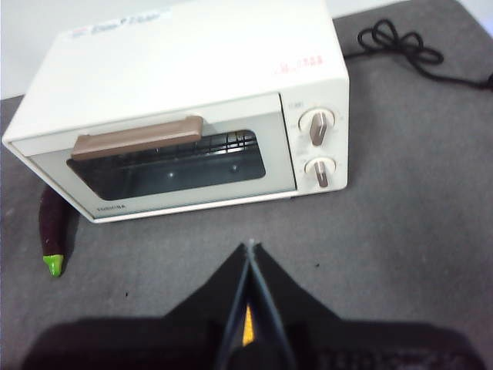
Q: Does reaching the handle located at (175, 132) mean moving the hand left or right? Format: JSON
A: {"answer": "left"}
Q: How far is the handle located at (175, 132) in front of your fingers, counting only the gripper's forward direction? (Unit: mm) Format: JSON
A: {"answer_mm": 214}
